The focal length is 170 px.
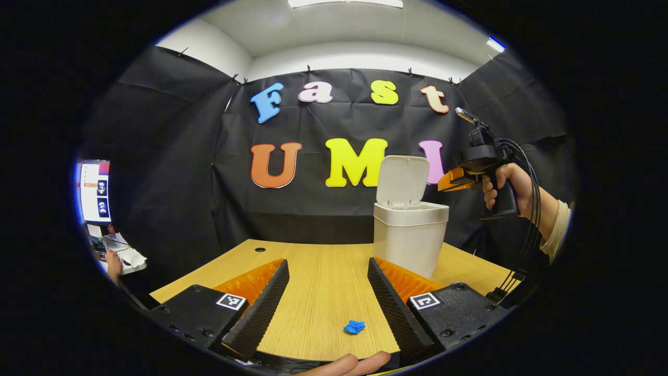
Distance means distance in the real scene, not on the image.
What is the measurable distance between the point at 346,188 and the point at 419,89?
1020 mm

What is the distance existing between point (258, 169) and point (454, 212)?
3.713ft

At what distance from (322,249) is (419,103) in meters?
1.196

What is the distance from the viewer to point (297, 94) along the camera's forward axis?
2.849 feet

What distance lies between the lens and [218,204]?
31.60 inches

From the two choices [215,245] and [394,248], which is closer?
[394,248]

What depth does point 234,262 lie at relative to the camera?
1.631 ft

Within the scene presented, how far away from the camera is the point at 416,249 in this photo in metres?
0.349

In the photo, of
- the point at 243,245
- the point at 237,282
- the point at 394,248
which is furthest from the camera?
the point at 243,245

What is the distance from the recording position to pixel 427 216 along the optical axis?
0.340 m

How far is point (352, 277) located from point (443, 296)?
0.467 m

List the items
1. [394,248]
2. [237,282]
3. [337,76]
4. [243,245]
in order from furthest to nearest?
[337,76] → [243,245] → [394,248] → [237,282]

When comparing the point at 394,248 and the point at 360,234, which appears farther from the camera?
the point at 360,234

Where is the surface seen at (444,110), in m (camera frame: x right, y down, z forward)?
(0.787, -0.647, 0.828)

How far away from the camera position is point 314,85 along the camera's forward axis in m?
0.873

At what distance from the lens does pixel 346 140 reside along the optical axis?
863 mm

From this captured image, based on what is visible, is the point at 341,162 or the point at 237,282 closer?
the point at 237,282

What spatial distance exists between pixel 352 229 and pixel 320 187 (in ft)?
0.951

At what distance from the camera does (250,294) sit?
80 mm

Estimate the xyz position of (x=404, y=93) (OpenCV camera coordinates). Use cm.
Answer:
(51.1, -78.9, 88.5)

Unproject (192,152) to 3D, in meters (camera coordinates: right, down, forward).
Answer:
(-0.748, -0.249, 0.641)

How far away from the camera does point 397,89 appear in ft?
2.903

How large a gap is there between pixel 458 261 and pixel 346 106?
106.3 centimetres
